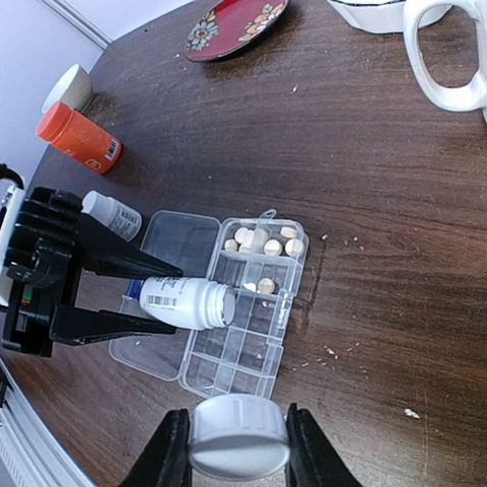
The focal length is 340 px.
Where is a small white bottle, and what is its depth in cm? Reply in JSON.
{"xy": [193, 303], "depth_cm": 19.6}
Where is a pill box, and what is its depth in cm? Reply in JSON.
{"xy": [235, 357], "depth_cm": 22.5}
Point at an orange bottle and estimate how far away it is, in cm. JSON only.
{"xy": [64, 127], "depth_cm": 35.9}
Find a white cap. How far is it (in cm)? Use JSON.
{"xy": [238, 443], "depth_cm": 7.6}
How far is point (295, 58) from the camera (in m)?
0.308
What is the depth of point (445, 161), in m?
0.191
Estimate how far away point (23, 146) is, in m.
0.660
